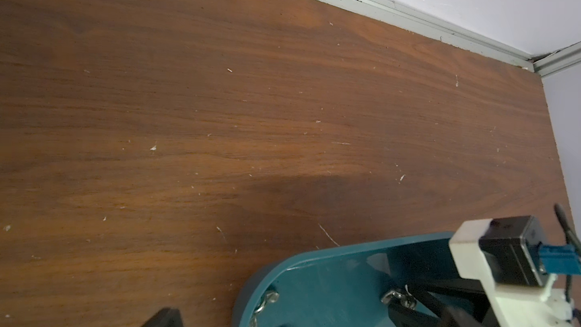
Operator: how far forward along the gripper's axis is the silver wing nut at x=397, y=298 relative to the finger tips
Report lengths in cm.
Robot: 12.8
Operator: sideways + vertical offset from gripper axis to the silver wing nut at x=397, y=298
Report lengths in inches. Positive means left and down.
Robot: -3.6, 6.2
